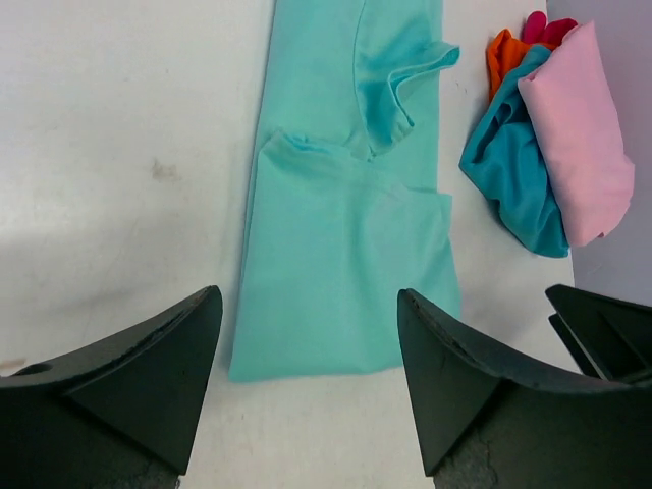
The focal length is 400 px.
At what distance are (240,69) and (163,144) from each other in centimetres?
8.3

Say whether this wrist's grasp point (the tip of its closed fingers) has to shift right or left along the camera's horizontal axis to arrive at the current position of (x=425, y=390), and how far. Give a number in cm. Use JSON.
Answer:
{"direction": "right", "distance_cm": 3.2}

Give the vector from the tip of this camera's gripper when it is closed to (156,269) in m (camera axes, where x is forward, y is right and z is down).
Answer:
(0.095, -0.097, -0.005)

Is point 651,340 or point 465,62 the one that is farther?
point 465,62

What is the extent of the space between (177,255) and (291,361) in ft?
0.369

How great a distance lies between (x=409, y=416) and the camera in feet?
1.252

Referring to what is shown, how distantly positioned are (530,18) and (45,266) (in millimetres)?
639

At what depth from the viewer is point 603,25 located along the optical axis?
60.4 cm

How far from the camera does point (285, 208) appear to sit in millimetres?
287

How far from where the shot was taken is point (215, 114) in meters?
0.271

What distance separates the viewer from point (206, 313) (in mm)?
129

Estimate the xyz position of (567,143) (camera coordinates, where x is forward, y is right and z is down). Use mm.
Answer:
(439, 270, -117)

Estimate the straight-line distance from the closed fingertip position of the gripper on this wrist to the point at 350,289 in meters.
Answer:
0.186

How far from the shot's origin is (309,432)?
1.014ft

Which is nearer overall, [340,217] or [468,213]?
[340,217]

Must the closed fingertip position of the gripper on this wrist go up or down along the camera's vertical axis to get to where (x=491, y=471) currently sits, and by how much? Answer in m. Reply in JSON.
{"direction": "down", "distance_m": 0.021}

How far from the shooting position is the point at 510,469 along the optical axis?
6.3 centimetres

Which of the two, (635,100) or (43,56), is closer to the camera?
(43,56)

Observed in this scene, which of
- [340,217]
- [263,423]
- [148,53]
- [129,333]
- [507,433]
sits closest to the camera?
[507,433]

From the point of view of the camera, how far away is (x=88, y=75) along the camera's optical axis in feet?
0.735

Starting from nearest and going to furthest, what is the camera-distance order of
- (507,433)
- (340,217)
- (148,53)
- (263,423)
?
1. (507,433)
2. (148,53)
3. (263,423)
4. (340,217)

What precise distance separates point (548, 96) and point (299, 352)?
0.373m

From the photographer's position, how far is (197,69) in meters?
0.264

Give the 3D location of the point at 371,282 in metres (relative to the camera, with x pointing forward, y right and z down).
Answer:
(0.342, 0.040, 0.029)

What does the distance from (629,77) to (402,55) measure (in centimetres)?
45.5

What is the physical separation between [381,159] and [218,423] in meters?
0.251

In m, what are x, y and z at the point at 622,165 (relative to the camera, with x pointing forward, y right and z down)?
(0.504, 0.381, -0.106)
